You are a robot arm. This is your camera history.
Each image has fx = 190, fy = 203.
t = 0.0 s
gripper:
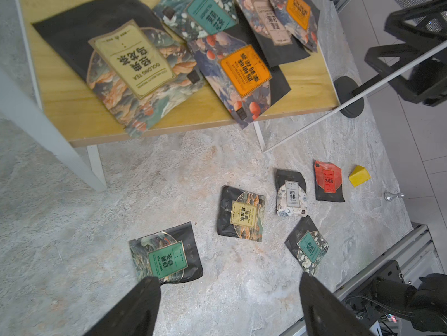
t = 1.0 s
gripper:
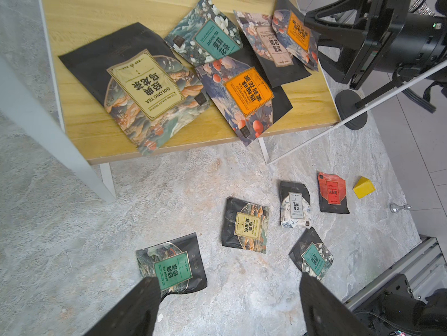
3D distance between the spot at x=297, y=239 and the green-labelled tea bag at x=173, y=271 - 0.233 m
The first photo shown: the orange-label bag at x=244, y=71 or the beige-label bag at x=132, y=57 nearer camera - the beige-label bag
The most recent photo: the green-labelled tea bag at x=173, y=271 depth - 0.265 m
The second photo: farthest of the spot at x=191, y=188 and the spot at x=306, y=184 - the spot at x=306, y=184
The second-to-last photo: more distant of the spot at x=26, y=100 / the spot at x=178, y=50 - the spot at x=178, y=50
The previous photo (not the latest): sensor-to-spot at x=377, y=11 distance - 0.545 m
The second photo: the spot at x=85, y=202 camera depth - 0.257 m
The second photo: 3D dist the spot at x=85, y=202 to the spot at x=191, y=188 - 0.141 m
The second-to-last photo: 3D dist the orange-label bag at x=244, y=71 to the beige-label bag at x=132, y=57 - 0.091 m
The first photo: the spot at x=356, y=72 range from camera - 0.570 m
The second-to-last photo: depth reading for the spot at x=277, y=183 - 0.359 m
